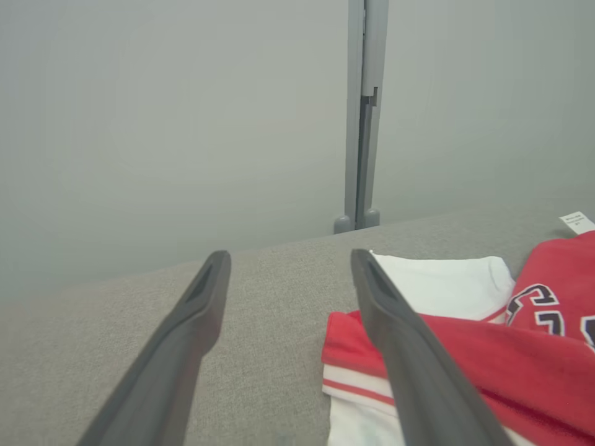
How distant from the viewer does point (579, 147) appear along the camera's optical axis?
74.6 cm

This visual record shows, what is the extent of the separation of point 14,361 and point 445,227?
44.7cm

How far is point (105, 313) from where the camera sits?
0.28m

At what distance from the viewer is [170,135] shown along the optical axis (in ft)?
1.64

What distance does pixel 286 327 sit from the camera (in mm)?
242

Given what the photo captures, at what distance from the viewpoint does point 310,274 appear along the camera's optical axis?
1.001ft

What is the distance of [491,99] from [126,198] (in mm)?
756

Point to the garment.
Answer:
(581, 347)

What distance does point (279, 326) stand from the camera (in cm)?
24.6

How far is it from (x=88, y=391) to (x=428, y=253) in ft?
1.04

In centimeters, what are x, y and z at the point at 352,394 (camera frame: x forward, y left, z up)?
(18.0, -3.2, -10.0)

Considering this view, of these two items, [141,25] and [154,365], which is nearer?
[154,365]

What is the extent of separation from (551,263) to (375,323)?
257 mm

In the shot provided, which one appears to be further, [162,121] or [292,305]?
[162,121]

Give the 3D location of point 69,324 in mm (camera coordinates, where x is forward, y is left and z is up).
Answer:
(270, 206, -93)

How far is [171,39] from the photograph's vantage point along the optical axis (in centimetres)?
43.5

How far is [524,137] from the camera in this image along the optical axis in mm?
697

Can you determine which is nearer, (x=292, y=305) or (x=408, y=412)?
(x=408, y=412)
